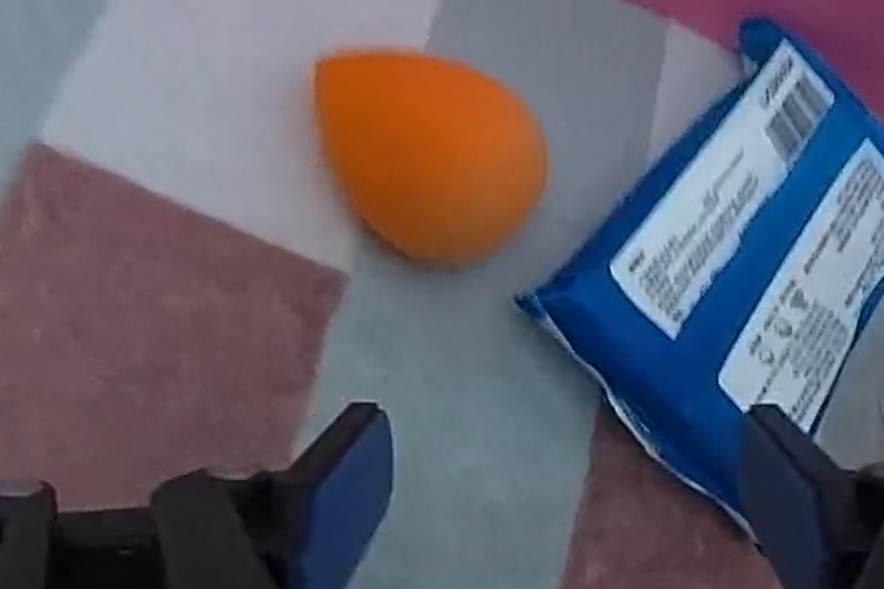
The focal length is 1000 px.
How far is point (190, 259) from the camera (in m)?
0.194
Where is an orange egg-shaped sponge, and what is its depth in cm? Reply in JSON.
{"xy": [434, 150], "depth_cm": 19.6}
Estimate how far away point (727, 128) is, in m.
0.250
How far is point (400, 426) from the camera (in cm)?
20.5
